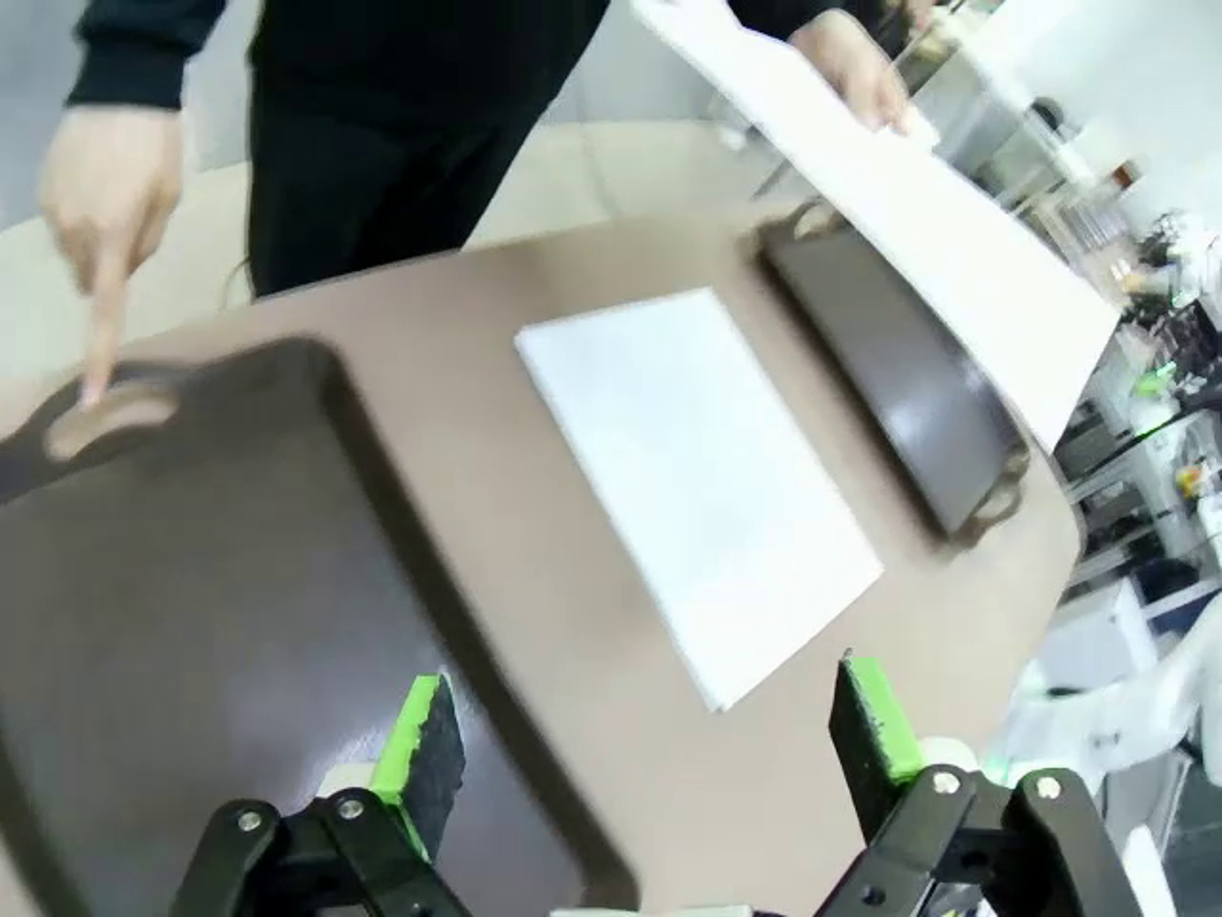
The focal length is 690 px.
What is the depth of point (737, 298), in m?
0.63
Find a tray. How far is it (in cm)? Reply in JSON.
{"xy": [231, 597], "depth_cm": 32.3}
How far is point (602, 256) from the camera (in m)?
0.57
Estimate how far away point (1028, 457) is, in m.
0.74
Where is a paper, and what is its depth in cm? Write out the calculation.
Pixel: (749, 549)
Endpoints: (618, 307), (800, 646)
Apparent span = √((800 - 618)² + (646 - 307)²) = 385 px
True span ≈ 30.1 cm
Distance from the camera = focal length · true span / apparent span = 690 · 30.1 / 385 = 53.9 cm
